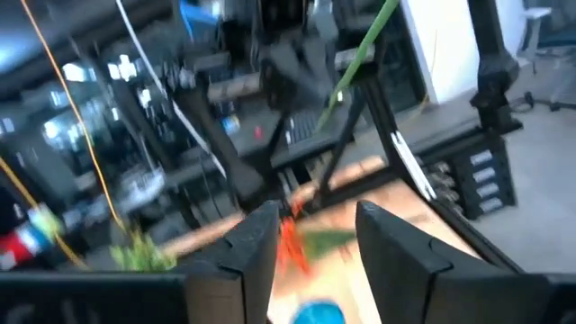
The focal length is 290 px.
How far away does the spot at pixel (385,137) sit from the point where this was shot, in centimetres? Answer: 66.5 centimetres
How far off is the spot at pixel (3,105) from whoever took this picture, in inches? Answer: 116.0 inches
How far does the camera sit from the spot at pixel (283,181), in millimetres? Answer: 1037 millimetres
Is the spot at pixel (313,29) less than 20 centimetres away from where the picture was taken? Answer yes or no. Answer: no
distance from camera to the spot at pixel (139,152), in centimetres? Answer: 326.0 centimetres
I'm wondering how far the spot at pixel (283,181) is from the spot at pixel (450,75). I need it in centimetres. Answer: 304.4 centimetres
